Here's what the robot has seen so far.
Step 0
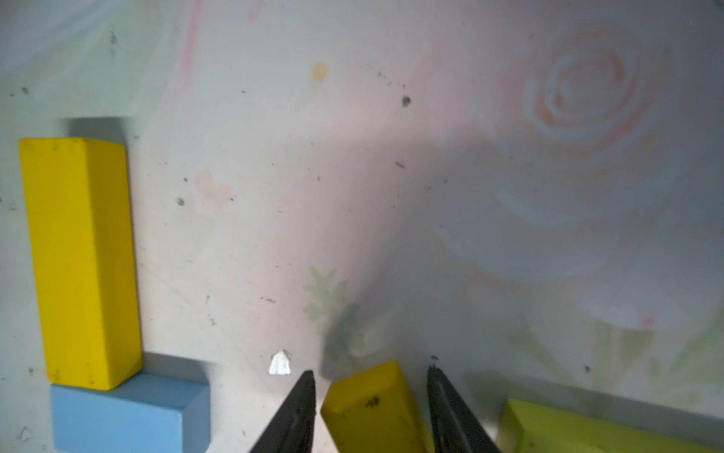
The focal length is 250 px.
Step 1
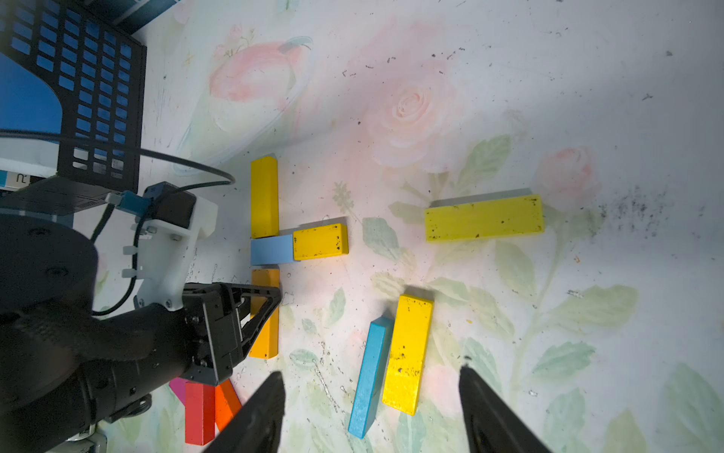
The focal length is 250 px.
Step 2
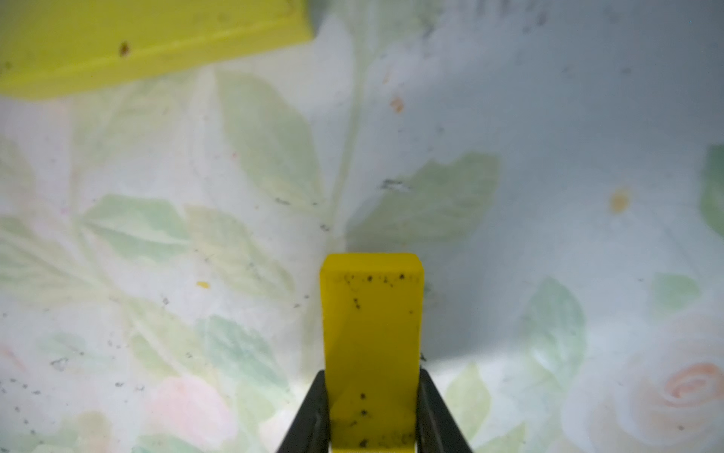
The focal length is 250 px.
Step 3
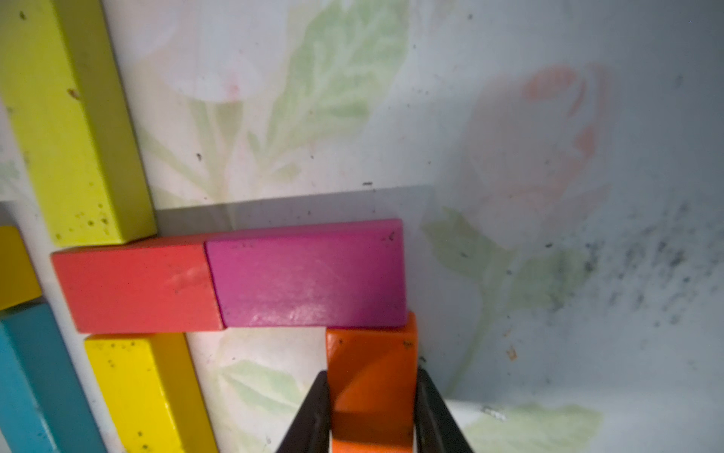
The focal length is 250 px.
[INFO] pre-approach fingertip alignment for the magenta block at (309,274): 16 millimeters left, then 45 millimeters up
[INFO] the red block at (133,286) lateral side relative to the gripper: Left
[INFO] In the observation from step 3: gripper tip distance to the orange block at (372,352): 26 millimeters
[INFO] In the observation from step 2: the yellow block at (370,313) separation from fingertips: 34 millimeters
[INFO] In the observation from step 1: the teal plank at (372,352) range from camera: 219 millimeters
